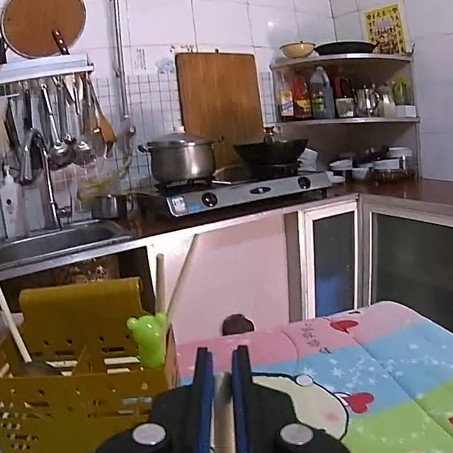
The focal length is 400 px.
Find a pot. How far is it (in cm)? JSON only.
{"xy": [180, 157], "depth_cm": 137.8}
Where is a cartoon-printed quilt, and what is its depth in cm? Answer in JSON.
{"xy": [391, 384], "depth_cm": 36.6}
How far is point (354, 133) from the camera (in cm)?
211.5
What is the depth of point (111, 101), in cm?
157.0
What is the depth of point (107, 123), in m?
1.528
